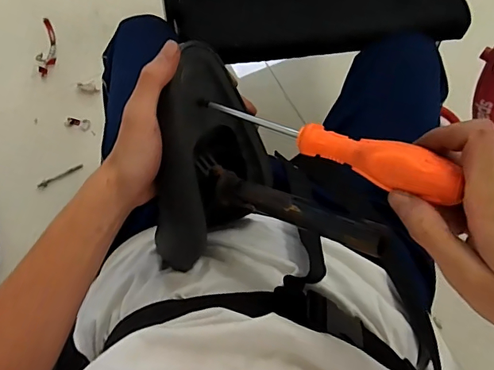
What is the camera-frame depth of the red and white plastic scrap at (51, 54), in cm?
123.9
